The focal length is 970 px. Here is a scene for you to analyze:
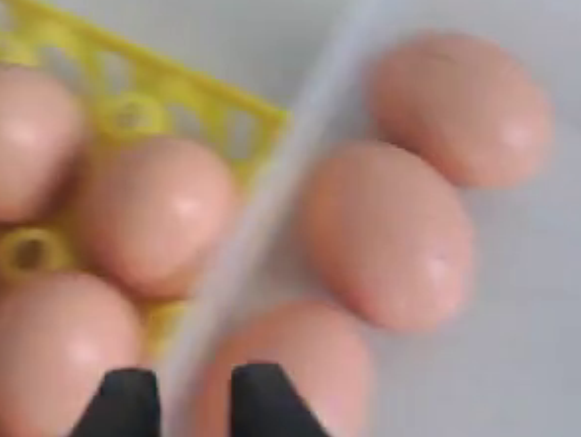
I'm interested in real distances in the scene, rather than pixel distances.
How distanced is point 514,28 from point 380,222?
0.08m

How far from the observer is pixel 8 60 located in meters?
0.28

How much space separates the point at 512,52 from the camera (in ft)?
1.00

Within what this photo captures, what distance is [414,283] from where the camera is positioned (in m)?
0.27

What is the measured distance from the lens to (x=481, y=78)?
28.1cm

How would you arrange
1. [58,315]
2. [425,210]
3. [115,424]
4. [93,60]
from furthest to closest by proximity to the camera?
[93,60] → [425,210] → [58,315] → [115,424]

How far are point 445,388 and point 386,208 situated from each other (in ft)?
0.20

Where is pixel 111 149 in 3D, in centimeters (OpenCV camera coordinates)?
(-4.9, -1.9, 26.6)

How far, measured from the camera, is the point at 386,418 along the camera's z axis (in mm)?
286

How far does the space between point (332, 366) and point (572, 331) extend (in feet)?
0.27

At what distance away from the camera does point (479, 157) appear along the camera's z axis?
0.931ft

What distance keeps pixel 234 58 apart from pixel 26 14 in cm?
7.3

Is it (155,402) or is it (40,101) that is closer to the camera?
(155,402)

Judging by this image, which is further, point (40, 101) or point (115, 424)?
point (40, 101)

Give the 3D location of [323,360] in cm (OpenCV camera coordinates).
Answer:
(0.8, 3.6, 25.0)

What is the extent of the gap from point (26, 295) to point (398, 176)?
0.345 feet

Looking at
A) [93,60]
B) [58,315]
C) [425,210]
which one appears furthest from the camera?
[93,60]

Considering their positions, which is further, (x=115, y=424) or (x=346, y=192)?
(x=346, y=192)

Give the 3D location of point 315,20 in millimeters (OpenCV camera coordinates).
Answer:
(9, -69, 342)

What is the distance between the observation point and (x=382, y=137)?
29.7cm

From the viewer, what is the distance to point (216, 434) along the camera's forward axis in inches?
9.76

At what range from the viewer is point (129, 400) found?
0.345ft

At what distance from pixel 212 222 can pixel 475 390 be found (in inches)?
3.79
